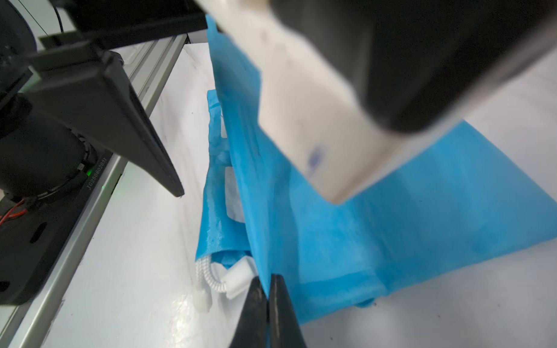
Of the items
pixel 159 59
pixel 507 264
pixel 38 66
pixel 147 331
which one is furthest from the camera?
pixel 159 59

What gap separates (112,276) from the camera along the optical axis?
5.53 inches

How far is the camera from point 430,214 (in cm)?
15.7

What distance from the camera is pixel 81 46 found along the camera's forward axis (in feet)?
0.240

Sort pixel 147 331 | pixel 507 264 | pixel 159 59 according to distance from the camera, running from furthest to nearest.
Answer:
pixel 159 59 → pixel 507 264 → pixel 147 331

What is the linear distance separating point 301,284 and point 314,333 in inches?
1.27

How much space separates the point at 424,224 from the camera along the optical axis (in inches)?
6.01

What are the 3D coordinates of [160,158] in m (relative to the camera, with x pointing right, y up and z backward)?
(-0.057, 0.007, -0.094)

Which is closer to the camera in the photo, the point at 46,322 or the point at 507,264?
the point at 46,322

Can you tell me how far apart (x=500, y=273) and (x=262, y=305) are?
0.168 metres

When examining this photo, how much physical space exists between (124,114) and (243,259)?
0.081m

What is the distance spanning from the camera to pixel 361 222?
143mm

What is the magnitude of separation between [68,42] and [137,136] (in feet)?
0.140

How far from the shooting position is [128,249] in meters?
0.151

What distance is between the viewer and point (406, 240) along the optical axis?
14.5cm

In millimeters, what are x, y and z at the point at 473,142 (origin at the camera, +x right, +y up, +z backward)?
(173, 26, -189)

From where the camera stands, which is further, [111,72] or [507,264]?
[507,264]

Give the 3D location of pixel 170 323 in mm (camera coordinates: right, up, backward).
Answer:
(-68, -88, -126)

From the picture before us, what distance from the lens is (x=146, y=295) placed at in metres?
0.134

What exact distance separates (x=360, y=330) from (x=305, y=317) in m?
0.039

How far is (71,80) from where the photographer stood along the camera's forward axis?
0.072 metres

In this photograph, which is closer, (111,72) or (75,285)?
(111,72)

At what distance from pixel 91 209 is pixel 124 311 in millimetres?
89
